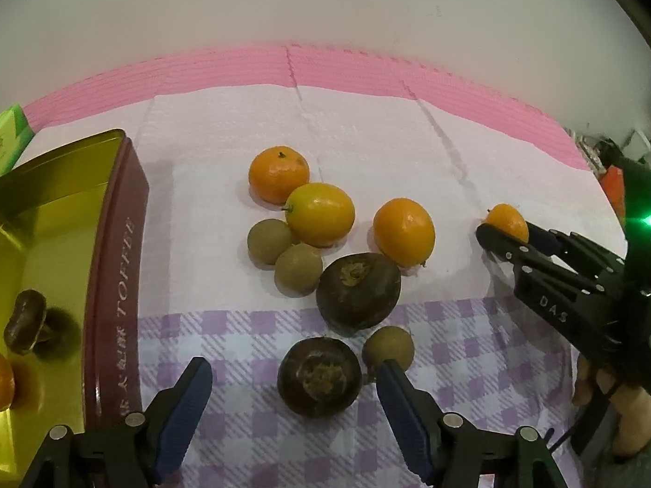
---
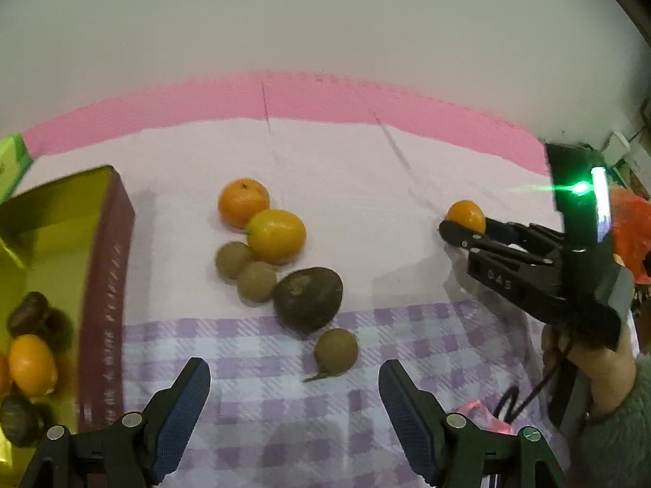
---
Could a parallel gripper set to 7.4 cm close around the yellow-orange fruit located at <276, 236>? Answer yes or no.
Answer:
yes
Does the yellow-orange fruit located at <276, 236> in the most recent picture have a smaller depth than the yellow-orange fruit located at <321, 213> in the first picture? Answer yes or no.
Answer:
no
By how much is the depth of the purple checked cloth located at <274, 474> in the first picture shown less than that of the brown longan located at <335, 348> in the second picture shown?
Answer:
3.7 cm
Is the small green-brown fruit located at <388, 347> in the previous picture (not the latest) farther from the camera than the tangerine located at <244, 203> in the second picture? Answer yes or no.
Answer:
no
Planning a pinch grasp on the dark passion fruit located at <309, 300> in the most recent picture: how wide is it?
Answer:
4.2 cm
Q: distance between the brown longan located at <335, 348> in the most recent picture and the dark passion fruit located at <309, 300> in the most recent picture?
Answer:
3.0 cm
